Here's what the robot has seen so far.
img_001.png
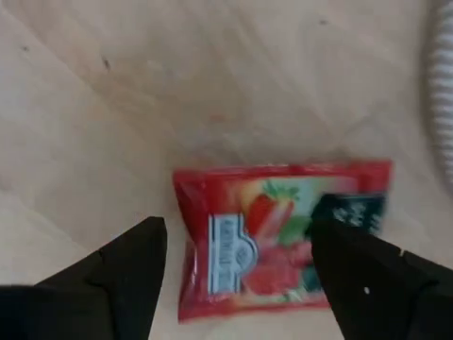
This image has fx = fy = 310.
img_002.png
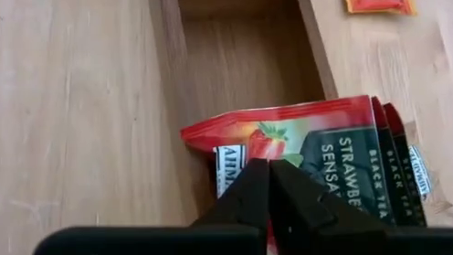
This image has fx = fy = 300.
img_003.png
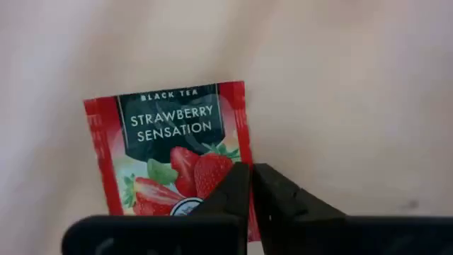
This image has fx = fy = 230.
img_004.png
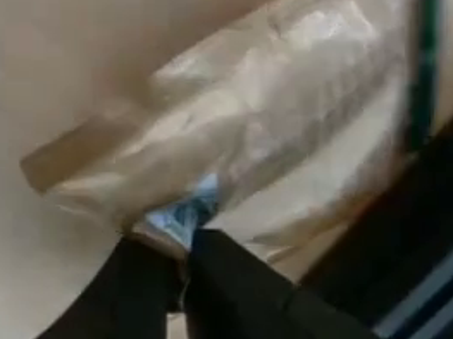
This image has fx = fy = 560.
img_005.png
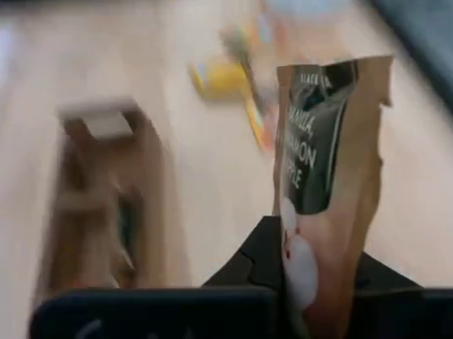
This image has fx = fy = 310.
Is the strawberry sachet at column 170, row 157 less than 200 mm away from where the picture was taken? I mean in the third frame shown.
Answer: Yes
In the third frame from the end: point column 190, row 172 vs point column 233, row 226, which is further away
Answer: Point column 190, row 172
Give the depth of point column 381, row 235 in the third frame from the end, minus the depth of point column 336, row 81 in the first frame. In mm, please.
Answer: -66 mm
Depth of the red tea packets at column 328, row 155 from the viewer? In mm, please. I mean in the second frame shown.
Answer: About 112 mm
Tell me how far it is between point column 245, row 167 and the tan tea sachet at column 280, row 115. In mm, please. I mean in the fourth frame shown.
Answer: About 11 mm
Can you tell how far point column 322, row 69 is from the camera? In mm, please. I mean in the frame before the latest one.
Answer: About 103 mm
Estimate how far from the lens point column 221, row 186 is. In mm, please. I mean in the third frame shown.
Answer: About 75 mm
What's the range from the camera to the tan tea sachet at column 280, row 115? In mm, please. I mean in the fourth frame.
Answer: About 102 mm
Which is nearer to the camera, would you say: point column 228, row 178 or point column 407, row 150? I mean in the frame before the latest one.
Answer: Point column 228, row 178
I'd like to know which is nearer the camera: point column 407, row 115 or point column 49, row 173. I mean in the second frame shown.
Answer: Point column 49, row 173
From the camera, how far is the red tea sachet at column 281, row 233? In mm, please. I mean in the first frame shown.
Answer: About 113 mm
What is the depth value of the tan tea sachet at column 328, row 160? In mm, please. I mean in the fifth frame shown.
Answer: About 53 mm
